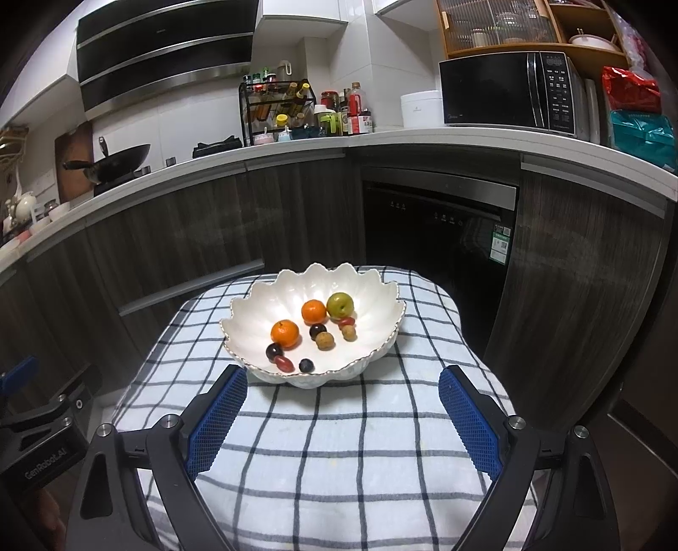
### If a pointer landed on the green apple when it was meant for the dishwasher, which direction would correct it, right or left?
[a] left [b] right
b

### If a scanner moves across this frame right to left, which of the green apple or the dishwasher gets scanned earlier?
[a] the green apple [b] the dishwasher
b

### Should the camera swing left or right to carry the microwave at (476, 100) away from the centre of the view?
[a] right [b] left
b

